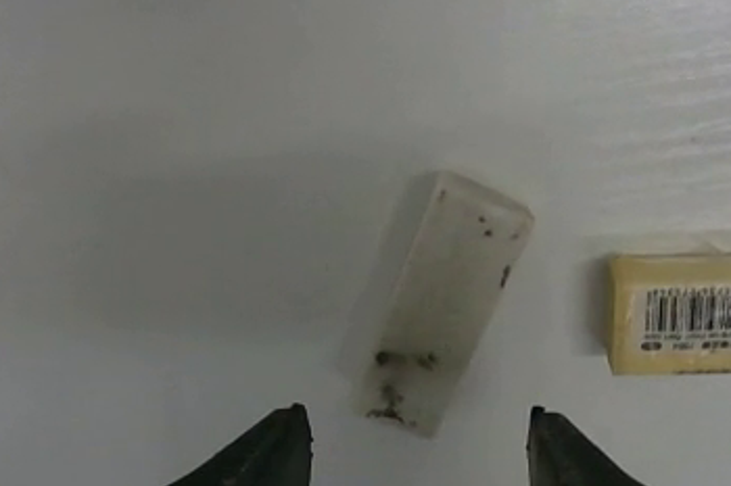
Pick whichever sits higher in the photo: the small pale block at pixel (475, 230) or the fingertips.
the small pale block at pixel (475, 230)
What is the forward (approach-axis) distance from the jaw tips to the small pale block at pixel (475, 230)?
around 33 mm
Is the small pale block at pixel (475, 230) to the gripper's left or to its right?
right
